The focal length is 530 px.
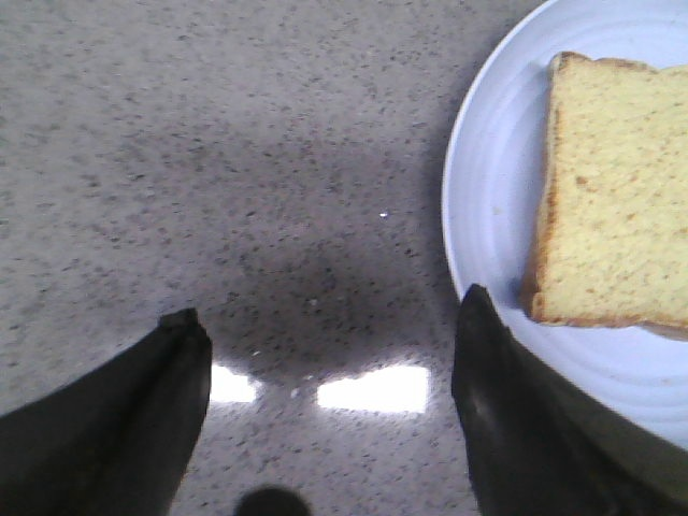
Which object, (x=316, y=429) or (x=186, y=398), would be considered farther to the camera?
(x=316, y=429)

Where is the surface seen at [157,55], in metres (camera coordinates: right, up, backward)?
(-0.090, 0.086, -0.256)

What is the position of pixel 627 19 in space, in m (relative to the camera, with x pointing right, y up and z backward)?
(0.142, 0.107, -0.267)

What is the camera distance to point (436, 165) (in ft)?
0.852

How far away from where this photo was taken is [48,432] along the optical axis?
2.67 inches

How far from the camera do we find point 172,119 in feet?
0.828

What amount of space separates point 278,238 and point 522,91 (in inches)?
5.43

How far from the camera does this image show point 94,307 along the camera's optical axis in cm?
23.9

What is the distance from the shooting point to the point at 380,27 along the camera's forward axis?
0.267m

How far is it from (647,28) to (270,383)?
25.8cm

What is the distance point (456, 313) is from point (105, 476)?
199 mm

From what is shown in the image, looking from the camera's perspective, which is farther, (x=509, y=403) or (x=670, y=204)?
(x=670, y=204)

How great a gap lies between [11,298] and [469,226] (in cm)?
20.9

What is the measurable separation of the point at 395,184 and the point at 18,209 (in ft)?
0.571

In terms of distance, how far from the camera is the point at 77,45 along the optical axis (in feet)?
0.834

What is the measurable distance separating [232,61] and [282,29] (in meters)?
0.030

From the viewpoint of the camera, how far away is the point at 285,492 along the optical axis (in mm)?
235

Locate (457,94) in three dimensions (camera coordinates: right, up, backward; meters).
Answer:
(0.056, 0.070, -0.266)

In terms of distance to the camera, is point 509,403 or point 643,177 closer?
point 509,403

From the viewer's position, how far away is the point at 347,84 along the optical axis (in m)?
0.261

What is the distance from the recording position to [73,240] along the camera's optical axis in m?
0.242
